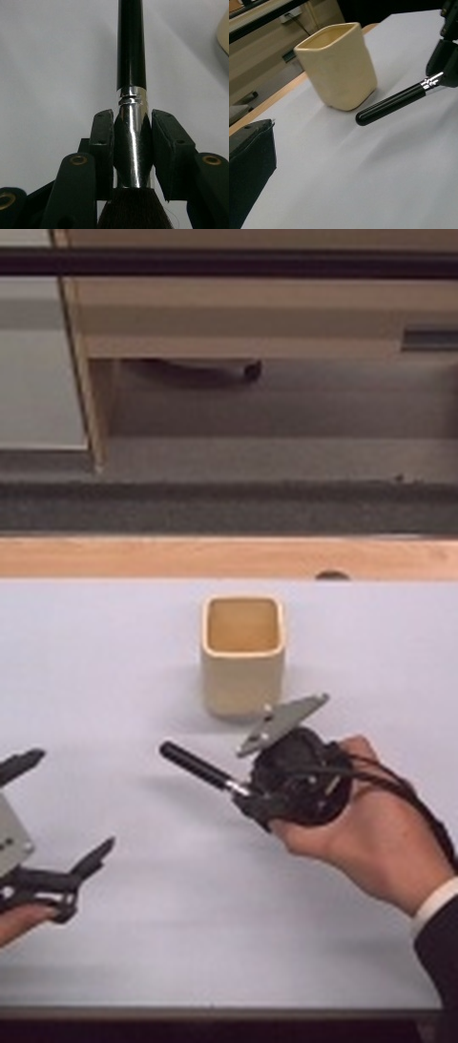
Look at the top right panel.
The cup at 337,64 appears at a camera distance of 10.8 inches.
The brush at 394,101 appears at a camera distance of 8.6 inches.
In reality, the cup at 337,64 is 3.8 inches wide.
